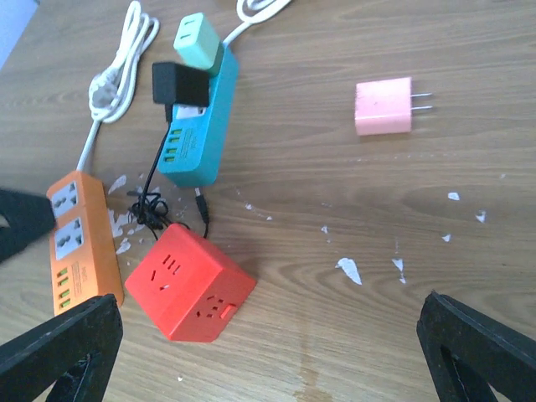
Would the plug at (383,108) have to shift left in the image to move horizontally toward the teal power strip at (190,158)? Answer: yes
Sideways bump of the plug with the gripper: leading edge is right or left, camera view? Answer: right
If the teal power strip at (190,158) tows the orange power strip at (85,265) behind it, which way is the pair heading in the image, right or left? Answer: right
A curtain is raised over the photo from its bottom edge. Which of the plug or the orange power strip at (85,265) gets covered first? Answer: the orange power strip
